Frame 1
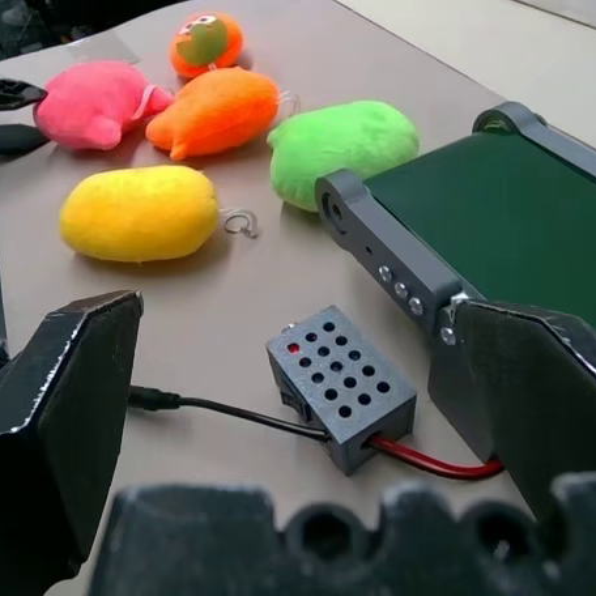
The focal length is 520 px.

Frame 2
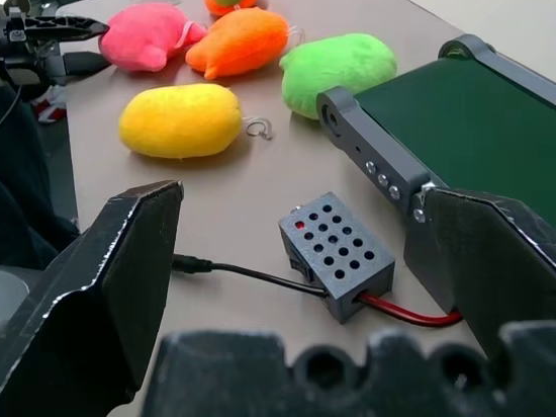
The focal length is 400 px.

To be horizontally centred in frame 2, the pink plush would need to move right.
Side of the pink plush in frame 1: left.
